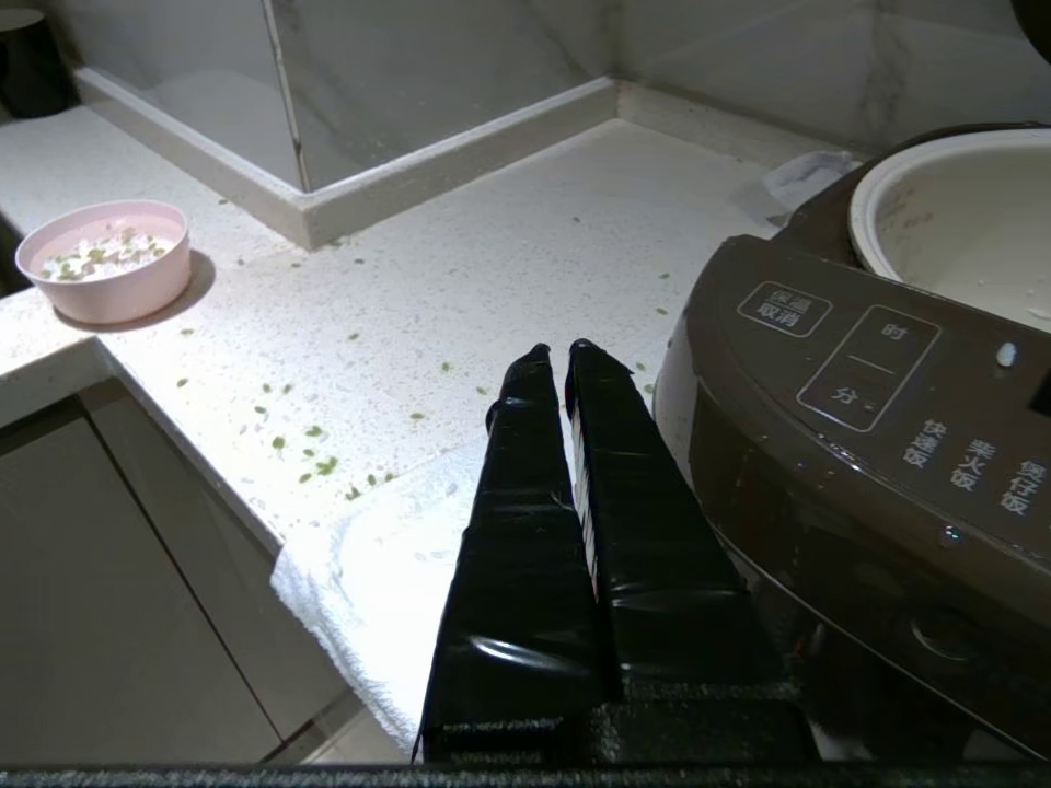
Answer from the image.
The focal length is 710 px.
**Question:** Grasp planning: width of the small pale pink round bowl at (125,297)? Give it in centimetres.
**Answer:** 11.9 centimetres

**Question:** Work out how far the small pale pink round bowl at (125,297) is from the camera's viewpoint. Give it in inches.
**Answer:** 19.9 inches

